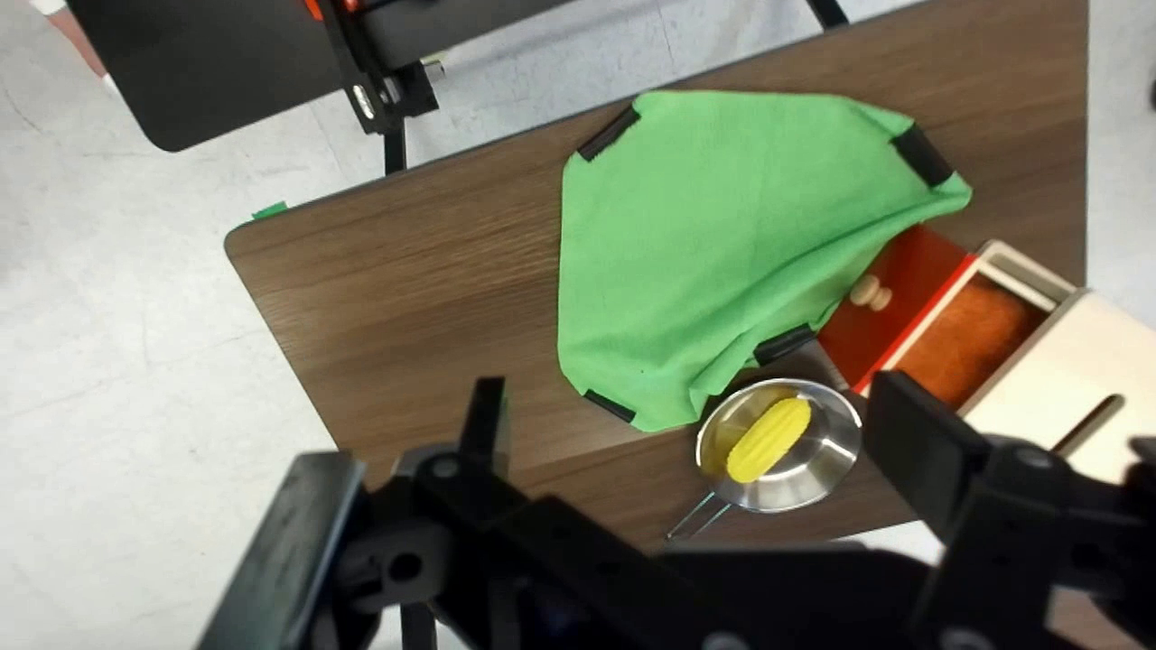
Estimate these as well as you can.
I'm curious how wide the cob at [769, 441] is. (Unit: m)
Looks like 0.04 meters.
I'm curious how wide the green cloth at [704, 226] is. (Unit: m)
Looks like 0.29 meters.
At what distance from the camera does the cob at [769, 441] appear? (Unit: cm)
Depth: 56 centimeters.
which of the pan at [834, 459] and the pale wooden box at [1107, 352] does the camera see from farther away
The pan is further away.
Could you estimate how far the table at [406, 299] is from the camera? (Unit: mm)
About 528 millimeters from the camera.
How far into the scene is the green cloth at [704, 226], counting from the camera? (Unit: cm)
51 centimeters from the camera.
